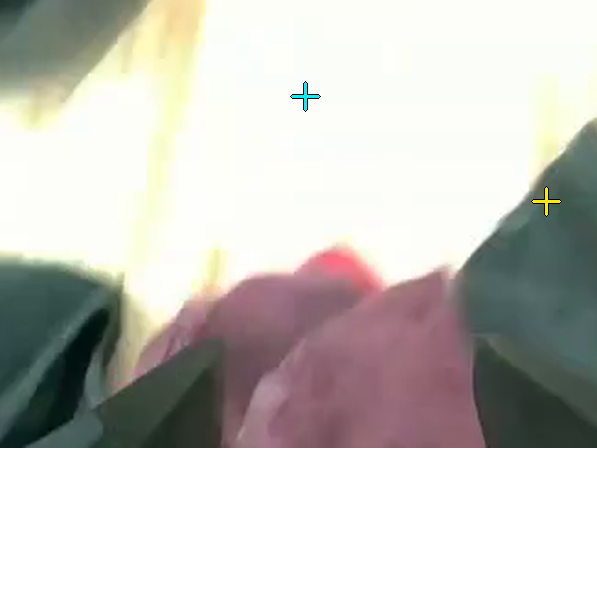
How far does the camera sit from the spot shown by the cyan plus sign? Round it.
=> 42 cm
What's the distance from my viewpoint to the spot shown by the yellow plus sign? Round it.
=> 38 cm
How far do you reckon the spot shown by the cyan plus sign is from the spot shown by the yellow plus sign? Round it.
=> 17 cm
